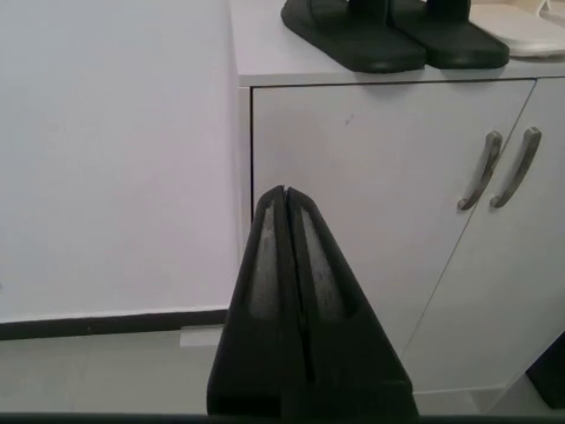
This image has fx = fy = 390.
<question>the camera and the spot at pixel (x=430, y=390) more than 100 centimeters apart? Format: JSON</question>
<answer>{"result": false}</answer>
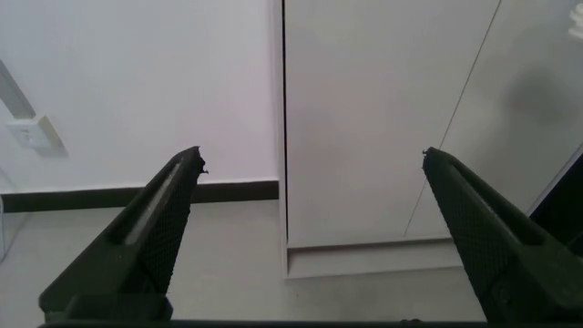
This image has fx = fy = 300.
<question>the camera and the spot at pixel (x=520, y=50) more than 70 centimeters apart? Format: JSON</question>
<answer>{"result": false}</answer>
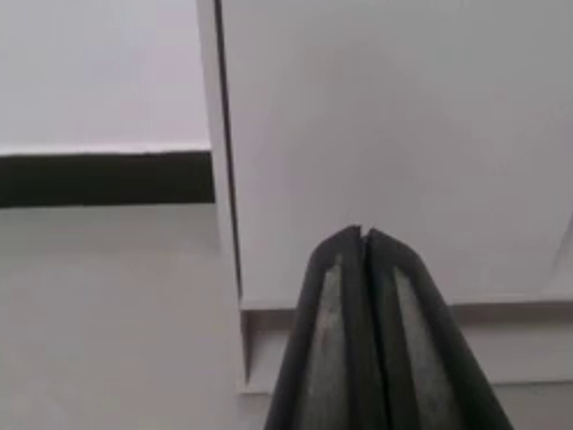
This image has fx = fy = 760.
<question>the camera and the spot at pixel (x=121, y=70) more than 30 centimeters apart? Format: JSON</question>
<answer>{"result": true}</answer>
